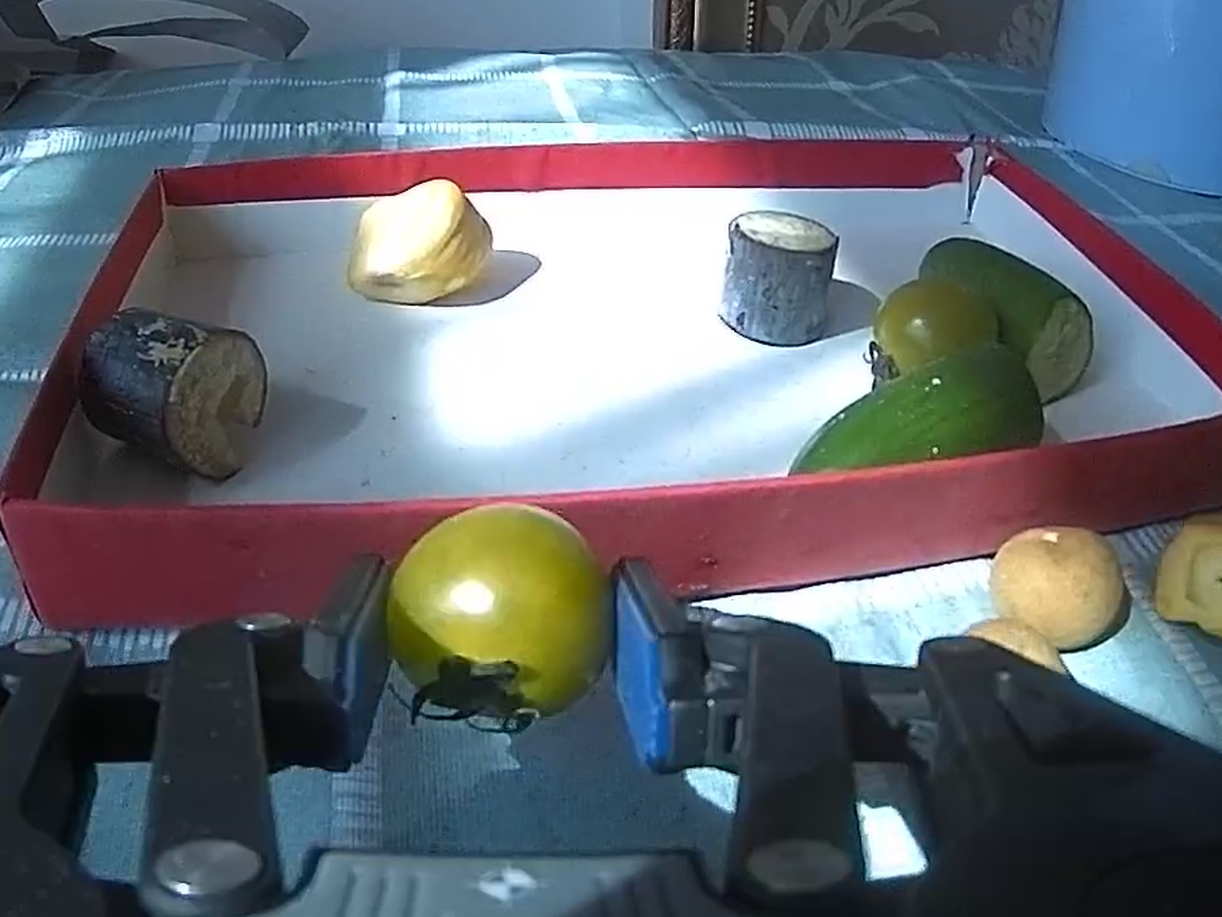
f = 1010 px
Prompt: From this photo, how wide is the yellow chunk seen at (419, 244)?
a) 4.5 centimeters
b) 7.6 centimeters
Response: a

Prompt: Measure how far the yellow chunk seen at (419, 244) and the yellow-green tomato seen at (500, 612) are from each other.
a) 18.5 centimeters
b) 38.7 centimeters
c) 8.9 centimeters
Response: a

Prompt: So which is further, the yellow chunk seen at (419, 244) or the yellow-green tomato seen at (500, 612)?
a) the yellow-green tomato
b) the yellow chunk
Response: b

